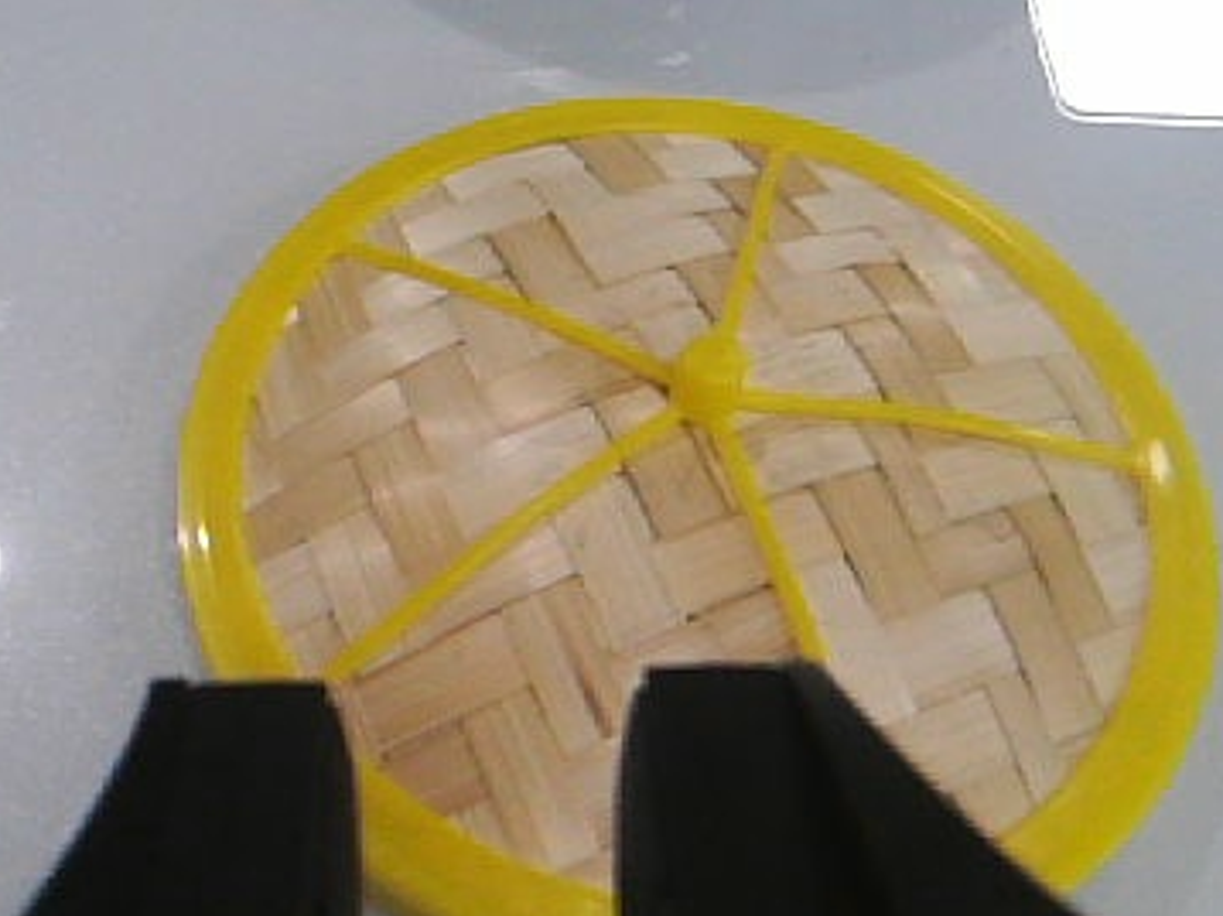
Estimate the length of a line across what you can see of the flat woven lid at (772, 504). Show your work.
Actual size ≈ 21.6 cm
Edges: (208, 651), (1170, 402)
Size in pixels = √((1170 - 208)² + (651 - 402)²) = 994 px
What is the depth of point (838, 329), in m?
0.365
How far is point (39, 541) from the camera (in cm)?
36.5
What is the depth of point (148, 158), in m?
0.436
